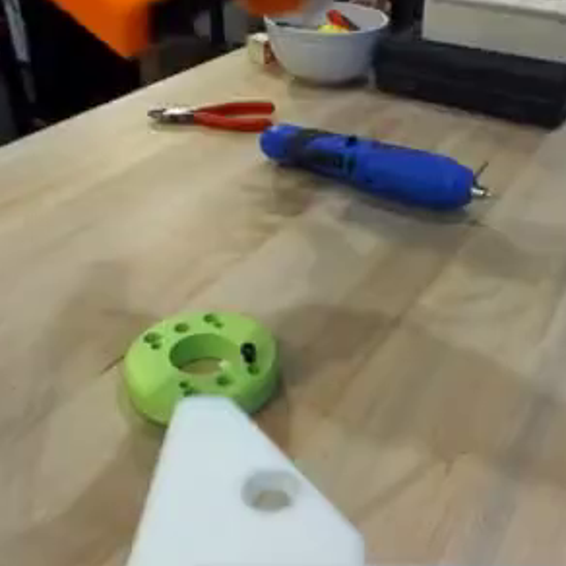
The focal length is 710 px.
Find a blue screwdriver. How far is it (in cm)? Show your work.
Location: (365, 163)
Endpoints: (366, 192), (377, 139)
Span in pixels = sqrt((377 - 366)^2 + (192 - 139)^2) = 54 px
Real span: about 4.6 cm
Depth = focal length * real span / span in pixels = 710 * 4.6 / 54 = 60.5 cm
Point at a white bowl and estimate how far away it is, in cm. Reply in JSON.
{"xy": [324, 41], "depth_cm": 80.5}
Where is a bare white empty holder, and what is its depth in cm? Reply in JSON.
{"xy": [235, 532], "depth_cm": 12.3}
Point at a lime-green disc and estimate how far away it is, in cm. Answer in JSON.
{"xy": [204, 359], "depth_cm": 43.1}
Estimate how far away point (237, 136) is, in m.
0.727
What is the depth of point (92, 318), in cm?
46.7
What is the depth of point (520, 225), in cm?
59.6
